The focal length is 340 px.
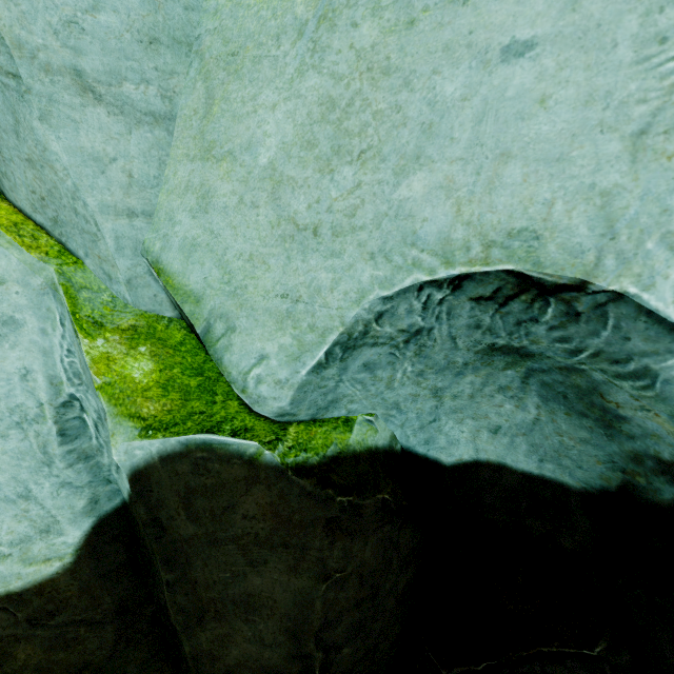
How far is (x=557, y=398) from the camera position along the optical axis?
3.81ft

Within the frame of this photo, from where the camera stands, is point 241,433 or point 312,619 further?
point 312,619

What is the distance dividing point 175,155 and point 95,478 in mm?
1472

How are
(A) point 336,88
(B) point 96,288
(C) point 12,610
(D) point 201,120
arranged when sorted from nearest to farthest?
(A) point 336,88 → (D) point 201,120 → (B) point 96,288 → (C) point 12,610

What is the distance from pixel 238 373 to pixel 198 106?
99 cm

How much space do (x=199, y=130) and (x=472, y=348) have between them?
4.17 ft

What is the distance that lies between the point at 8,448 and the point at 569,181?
224cm

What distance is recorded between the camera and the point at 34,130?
116 cm

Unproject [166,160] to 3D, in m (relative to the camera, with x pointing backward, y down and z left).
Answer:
(-1.32, -0.69, 0.67)

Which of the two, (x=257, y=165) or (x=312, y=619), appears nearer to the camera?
(x=257, y=165)

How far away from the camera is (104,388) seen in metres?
1.20

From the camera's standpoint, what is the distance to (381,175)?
3.28 ft

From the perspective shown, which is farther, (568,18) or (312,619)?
(312,619)

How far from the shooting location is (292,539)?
1228 mm

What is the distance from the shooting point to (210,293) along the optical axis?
1.24 metres

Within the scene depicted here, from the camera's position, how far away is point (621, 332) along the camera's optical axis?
870 millimetres

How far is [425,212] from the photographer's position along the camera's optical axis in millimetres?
964

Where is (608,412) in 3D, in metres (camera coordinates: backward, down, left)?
(-1.05, 0.23, -0.84)

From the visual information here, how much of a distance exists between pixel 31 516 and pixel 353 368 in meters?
1.66

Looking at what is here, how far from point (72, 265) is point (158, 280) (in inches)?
15.1

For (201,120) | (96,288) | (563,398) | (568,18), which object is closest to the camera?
(568,18)

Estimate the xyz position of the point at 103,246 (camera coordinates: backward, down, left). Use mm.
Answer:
(-1332, -356, 922)

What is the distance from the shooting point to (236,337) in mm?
1201
